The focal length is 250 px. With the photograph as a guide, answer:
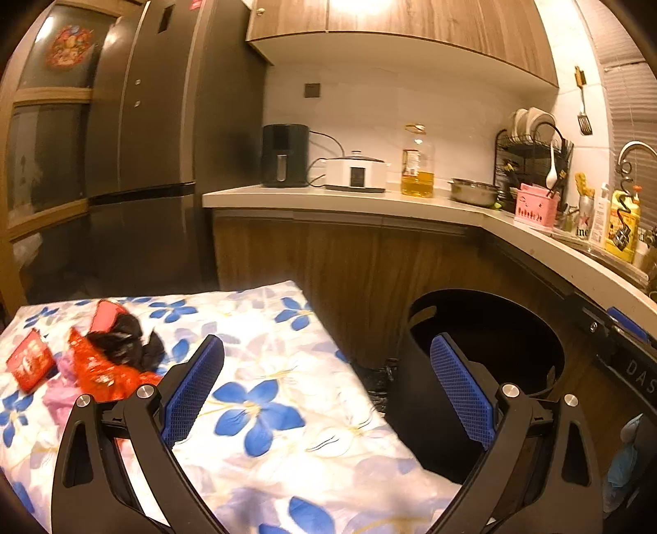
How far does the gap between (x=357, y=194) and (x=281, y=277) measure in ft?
1.32

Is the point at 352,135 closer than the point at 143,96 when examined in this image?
No

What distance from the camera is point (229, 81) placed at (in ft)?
2.57

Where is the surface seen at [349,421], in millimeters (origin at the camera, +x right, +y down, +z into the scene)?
(24, 160, 231)

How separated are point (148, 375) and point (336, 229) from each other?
27.69 inches

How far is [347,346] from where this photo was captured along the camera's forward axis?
98.4 cm

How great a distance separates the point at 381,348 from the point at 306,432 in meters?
0.81

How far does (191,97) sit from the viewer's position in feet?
2.00

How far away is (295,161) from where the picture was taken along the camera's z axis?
1060 mm

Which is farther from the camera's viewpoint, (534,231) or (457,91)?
(457,91)

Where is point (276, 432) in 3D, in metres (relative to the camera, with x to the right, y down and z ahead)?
(-0.048, 0.158, 0.205)

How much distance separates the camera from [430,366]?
0.21 m

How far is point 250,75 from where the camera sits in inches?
36.48

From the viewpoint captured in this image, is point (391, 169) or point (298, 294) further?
point (391, 169)

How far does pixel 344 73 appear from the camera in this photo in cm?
106.1

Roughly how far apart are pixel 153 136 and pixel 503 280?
120.7 cm

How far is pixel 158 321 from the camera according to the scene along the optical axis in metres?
0.34

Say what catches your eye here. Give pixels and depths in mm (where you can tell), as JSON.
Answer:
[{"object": "flat red packet", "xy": [30, 363]}, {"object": "flower-print cloth", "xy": [267, 369], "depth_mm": 296}, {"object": "black bag", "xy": [122, 345], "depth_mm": 198}, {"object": "air fryer", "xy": [285, 156], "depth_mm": 1017}, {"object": "tall grey fridge", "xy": [156, 143], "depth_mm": 646}, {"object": "black bin", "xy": [415, 394], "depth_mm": 231}]
